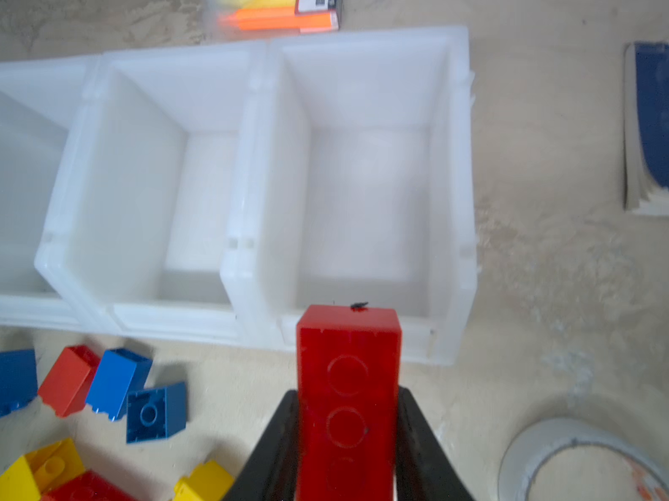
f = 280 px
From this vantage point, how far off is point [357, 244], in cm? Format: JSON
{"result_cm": 22}
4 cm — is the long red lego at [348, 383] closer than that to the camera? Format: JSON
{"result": false}
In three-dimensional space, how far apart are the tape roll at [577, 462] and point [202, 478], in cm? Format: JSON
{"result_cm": 24}
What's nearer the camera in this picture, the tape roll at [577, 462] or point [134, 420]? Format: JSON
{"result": "tape roll at [577, 462]"}
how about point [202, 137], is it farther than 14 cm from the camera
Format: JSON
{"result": true}
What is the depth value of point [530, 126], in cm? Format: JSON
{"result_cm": 22}
